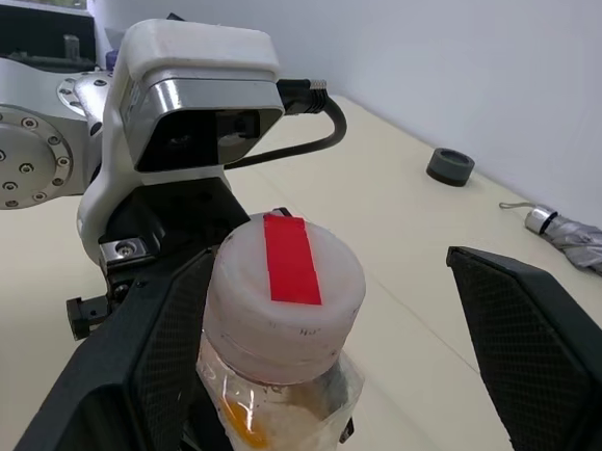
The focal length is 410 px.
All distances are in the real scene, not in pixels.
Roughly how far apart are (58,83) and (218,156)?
112mm

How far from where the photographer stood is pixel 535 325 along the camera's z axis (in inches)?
2.78

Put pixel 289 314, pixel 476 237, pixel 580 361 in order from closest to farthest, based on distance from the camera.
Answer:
pixel 580 361 → pixel 289 314 → pixel 476 237

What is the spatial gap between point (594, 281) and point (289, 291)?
52.8 centimetres

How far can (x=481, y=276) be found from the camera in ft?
0.294

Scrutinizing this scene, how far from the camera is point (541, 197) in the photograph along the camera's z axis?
647 millimetres

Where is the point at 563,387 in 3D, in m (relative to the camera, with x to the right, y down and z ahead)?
(0.040, 0.025, 0.064)

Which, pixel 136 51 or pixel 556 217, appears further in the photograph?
pixel 556 217

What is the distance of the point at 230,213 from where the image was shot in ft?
0.517

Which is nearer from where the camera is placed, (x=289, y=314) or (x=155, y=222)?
(x=289, y=314)

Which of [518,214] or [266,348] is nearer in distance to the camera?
[266,348]

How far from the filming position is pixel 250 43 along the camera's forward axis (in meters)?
0.123

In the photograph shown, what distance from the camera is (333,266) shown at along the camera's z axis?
0.356ft

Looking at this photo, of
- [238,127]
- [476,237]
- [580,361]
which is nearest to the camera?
[580,361]

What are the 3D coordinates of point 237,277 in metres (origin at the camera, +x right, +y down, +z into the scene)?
(-0.016, 0.013, 0.101)

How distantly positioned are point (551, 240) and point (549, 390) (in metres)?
0.557

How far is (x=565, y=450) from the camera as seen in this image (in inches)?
2.52

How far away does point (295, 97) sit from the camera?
0.157 m

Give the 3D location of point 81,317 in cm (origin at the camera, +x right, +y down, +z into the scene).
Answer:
(-7.4, 3.1, 13.7)

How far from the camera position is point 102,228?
159mm

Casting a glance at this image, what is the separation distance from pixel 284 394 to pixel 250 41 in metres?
0.104

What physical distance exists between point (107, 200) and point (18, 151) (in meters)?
0.064

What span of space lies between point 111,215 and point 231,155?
5.3 centimetres
